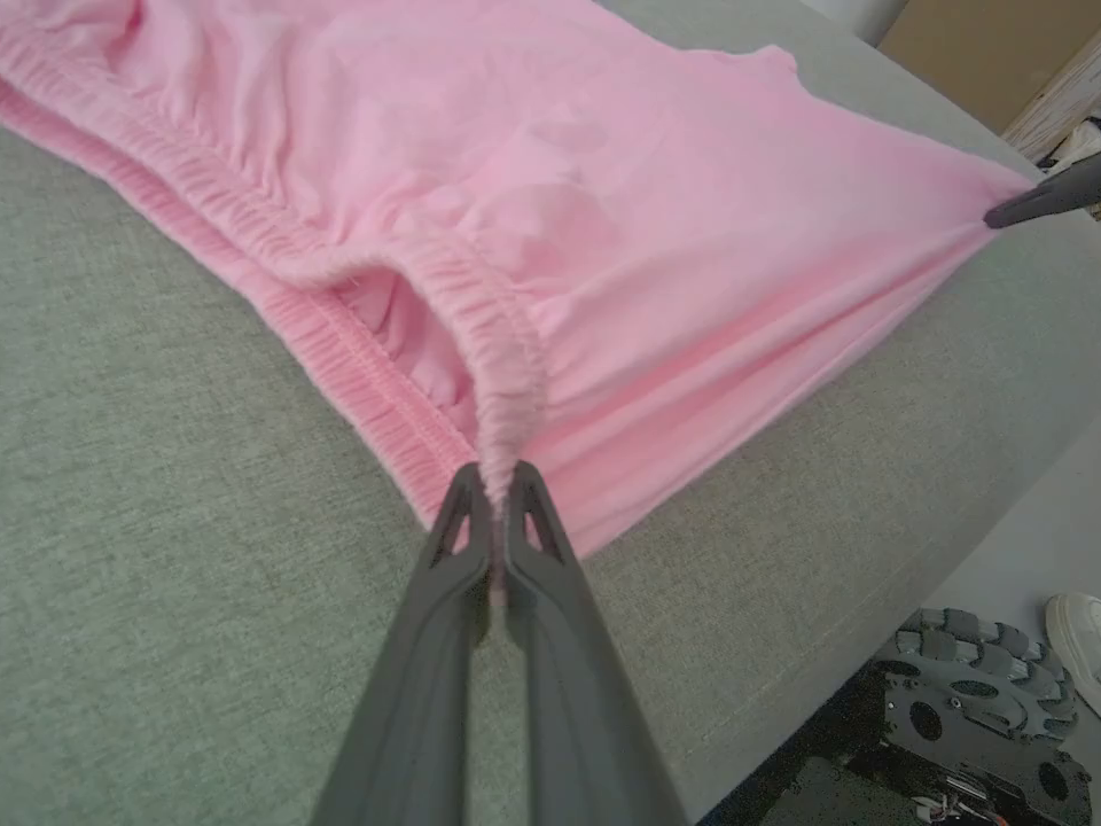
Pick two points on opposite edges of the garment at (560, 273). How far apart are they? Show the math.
Actual span ≈ 26.9 cm
Edge pixels: (23, 136), (864, 351)
Apparent span = √((864 - 23)² + (351 - 136)²) = 868 px
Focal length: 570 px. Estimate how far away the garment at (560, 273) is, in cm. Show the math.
Distance = focal length · actual span / apparent span = 570 · 26.9 / 868 = 17.7 cm
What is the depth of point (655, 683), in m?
0.145
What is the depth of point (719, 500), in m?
0.174
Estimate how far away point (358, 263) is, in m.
0.143
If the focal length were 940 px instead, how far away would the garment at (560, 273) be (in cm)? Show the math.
Distance = focal length · actual span / apparent span = 940 · 26.9 / 868 = 29.1 cm
